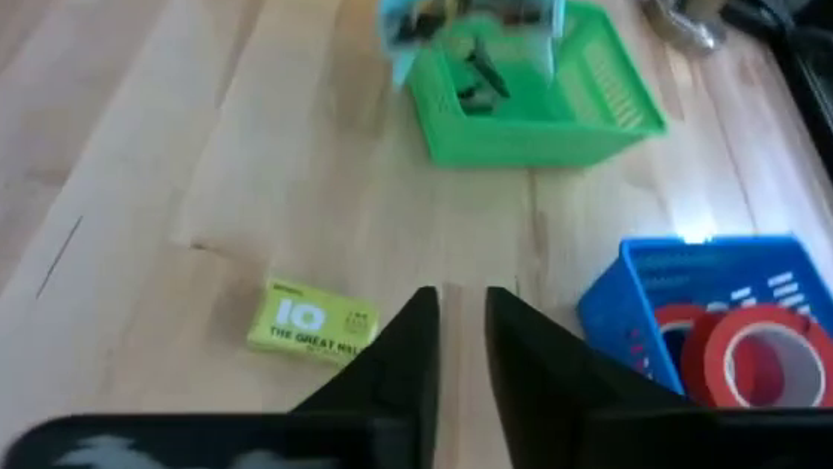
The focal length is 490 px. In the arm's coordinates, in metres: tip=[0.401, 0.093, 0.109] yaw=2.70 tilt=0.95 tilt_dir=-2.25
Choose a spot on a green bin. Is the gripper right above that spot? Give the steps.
Green bin: at (592, 91)
Spot straight below the gripper: (360, 418)
Gap right in the picture ≈ 0.142 m
Gap up in the picture ≈ 0.223 m
Picture right, in the arm's axes = (cos(yaw), sin(yaw)) = (cos(2.70), sin(2.70)) = (-0.904, 0.427)
Picture up, in the arm's axes = (-sin(yaw), cos(yaw)) = (-0.427, -0.904)
Move = gap right · picture right + gap up · picture up = 0.142 · (-0.904, 0.427) + 0.223 · (-0.427, -0.904) = (-0.224, -0.141) m
Target = tip + move = (0.401, 0.093) + (-0.224, -0.141) = (0.177, -0.048) m
Length of the move = √((-0.224)² + (-0.141)²) = 0.265 m
Lined up (within 0.02 m)? 0.265 ≥ 0.02, so no
